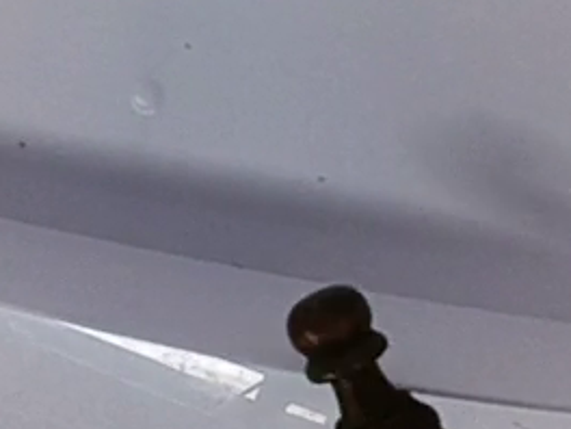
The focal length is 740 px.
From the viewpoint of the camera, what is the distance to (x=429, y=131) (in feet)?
0.399

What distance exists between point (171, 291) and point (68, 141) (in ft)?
0.111

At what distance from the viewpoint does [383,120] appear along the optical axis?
4.82 inches

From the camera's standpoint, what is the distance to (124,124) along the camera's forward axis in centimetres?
13.0

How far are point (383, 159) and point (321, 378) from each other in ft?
0.151

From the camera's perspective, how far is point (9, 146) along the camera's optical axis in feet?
0.442

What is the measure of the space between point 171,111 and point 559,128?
2.65 inches

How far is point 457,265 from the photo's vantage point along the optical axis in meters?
0.127

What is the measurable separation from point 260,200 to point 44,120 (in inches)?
1.72

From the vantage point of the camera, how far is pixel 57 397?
0.148 meters

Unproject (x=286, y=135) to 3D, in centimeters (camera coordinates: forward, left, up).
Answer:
(12.6, 0.0, 1.4)

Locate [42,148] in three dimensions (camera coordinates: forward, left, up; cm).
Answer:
(13.4, 4.6, 1.2)

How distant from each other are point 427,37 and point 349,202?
0.102 feet

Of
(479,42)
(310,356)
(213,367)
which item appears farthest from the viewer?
(213,367)

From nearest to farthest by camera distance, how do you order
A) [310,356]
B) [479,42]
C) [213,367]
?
[310,356]
[479,42]
[213,367]

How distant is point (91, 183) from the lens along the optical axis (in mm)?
134

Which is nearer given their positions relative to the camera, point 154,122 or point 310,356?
point 310,356

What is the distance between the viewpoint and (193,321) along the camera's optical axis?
0.403ft

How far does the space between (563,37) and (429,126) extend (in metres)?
0.027

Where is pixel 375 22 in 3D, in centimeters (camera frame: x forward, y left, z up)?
(11.8, -1.5, 3.2)

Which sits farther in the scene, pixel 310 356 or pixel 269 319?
pixel 269 319

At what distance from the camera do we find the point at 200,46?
0.406 feet

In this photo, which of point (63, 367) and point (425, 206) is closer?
point (425, 206)
